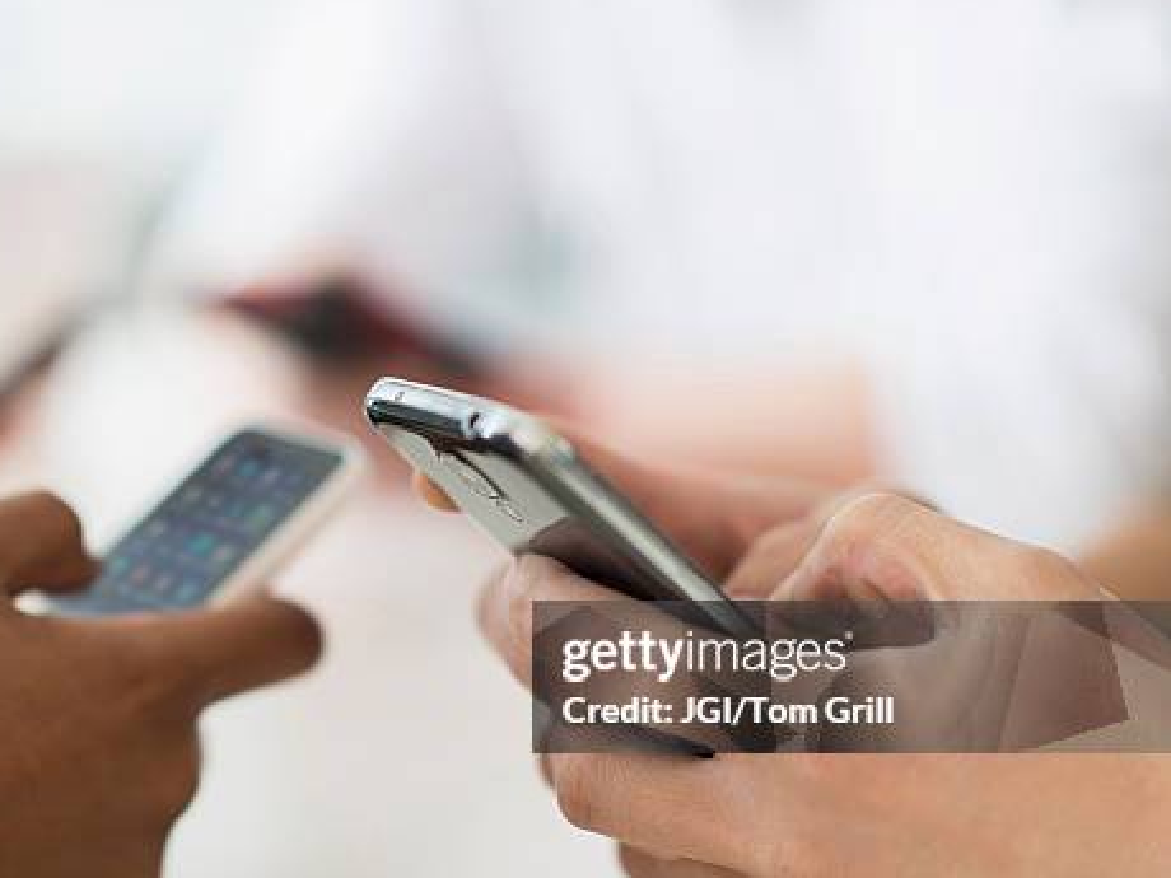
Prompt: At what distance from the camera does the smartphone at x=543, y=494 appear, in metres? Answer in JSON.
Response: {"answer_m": 0.749}

